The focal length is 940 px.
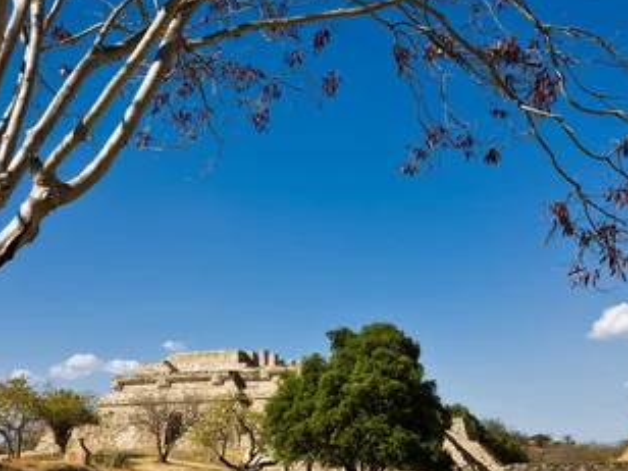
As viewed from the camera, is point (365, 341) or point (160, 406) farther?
point (160, 406)

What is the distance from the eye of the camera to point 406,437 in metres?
39.7

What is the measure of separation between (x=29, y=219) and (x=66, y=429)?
44288 mm

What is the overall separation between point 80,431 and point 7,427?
58.0ft

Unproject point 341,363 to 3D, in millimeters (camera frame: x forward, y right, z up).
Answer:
(43767, 1284, -6034)

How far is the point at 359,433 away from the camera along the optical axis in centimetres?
4018

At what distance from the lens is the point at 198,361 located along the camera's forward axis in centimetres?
7057

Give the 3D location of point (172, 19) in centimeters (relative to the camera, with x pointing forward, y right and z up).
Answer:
(790, -118, 179)

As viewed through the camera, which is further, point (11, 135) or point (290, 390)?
point (290, 390)

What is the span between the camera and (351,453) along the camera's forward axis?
40506mm

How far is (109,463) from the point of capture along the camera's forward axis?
137 ft

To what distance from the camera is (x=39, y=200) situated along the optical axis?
6.69 meters

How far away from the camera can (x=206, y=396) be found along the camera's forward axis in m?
61.3

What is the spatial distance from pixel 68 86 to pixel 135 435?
2190 inches

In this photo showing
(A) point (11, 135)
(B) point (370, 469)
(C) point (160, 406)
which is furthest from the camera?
(C) point (160, 406)

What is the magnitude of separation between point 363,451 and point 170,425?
1444 centimetres

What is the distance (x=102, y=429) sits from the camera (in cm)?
6071

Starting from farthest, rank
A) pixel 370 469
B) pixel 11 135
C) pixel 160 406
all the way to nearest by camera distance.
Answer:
pixel 160 406 → pixel 370 469 → pixel 11 135

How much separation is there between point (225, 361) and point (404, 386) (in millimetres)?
30141

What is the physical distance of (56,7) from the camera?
28.0ft

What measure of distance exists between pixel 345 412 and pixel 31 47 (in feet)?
112

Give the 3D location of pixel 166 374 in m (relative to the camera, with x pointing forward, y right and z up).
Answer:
(67.02, -10.69, -10.03)
